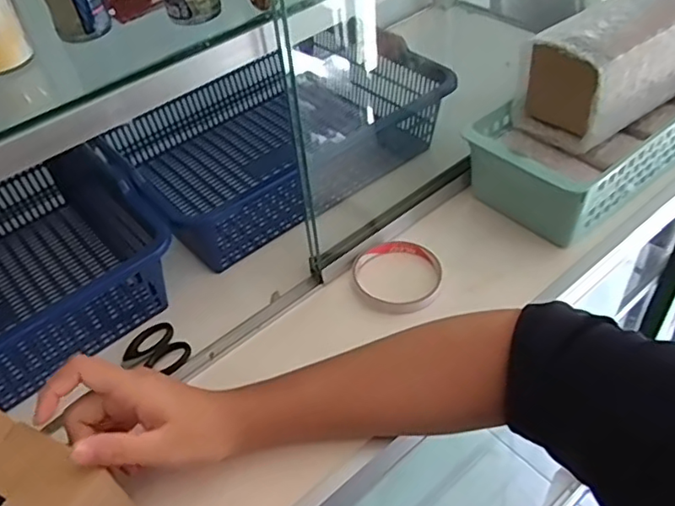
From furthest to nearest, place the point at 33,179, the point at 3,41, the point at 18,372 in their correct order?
the point at 33,179 → the point at 18,372 → the point at 3,41

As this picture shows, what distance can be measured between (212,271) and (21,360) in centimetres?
18.7

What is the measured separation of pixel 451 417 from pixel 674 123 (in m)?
0.382

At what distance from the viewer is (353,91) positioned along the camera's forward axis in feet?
2.567

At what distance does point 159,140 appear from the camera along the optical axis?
2.226 ft

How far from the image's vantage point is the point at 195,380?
20.20 inches

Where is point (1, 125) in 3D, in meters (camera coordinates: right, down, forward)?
(-0.235, -0.089, 0.420)

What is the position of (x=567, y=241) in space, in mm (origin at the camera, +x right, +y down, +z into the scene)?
(215, -10, 569)

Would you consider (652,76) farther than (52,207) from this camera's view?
No

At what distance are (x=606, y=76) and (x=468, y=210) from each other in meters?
0.177

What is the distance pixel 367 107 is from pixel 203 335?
386 millimetres

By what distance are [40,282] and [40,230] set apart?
8.4 centimetres

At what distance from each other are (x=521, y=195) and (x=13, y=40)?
425 millimetres

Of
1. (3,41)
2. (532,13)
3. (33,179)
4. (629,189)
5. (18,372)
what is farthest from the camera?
(532,13)

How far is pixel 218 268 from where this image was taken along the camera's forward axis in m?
0.587

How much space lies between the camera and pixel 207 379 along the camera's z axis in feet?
1.690

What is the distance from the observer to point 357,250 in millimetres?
579

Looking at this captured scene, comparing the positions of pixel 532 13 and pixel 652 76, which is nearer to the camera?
pixel 652 76

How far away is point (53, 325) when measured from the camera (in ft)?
1.828

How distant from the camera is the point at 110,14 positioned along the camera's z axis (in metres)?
0.411

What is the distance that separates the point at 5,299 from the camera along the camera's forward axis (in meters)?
0.586

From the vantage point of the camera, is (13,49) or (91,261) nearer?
(13,49)

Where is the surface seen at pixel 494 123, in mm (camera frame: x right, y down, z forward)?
(159, -130, 616)
